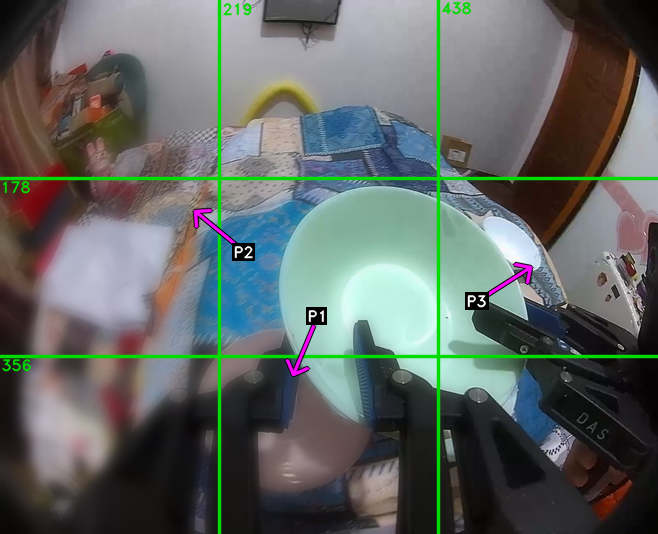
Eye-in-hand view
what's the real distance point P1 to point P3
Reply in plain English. 48.0 centimetres
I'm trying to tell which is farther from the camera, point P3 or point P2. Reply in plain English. My answer is point P2.
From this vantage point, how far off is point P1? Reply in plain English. The camera is 8.5 centimetres from point P1.
